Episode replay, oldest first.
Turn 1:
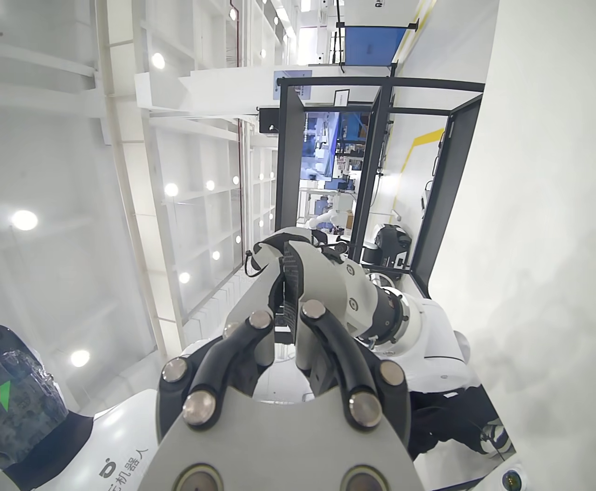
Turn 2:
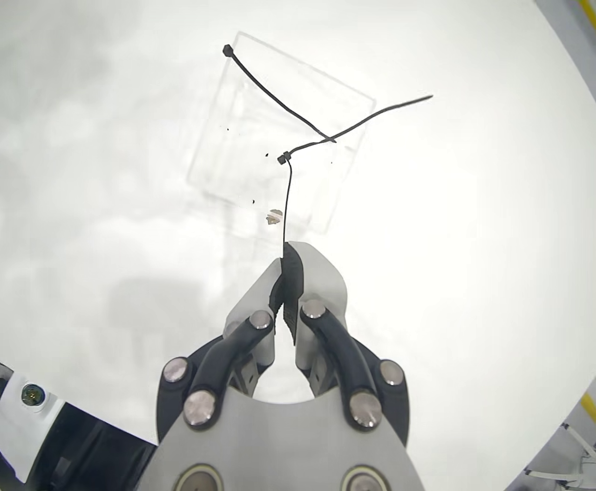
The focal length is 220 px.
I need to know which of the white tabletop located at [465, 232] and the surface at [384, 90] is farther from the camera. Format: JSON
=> {"estimate": "white tabletop located at [465, 232]"}
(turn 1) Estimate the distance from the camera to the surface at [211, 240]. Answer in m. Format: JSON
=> {"estimate_m": 4.1}
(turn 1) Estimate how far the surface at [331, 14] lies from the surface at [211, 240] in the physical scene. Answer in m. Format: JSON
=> {"estimate_m": 4.8}
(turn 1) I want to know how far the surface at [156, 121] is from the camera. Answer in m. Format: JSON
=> {"estimate_m": 2.9}
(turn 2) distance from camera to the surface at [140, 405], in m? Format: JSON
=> {"estimate_m": 0.2}
